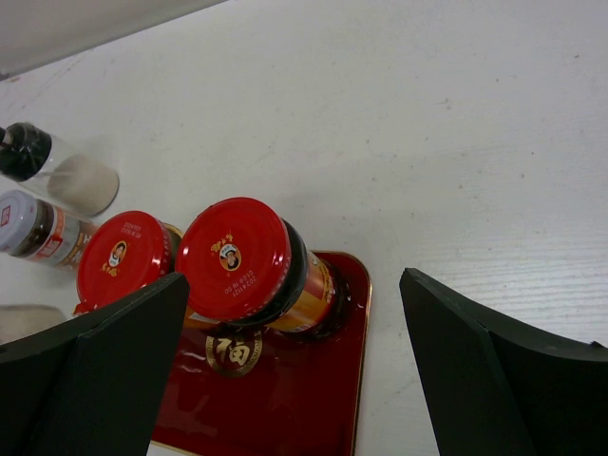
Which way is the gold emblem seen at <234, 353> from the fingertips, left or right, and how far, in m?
0.056 m left

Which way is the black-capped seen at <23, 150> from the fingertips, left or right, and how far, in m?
0.267 m left

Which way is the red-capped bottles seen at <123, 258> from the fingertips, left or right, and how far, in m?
0.100 m left

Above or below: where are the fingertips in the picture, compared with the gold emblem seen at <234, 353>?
above

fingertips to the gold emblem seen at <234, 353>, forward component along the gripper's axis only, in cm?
4.4 cm

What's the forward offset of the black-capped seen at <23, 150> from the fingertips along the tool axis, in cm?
21.1 cm

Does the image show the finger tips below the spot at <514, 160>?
yes

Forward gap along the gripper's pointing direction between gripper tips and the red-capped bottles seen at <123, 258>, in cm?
4.6 cm

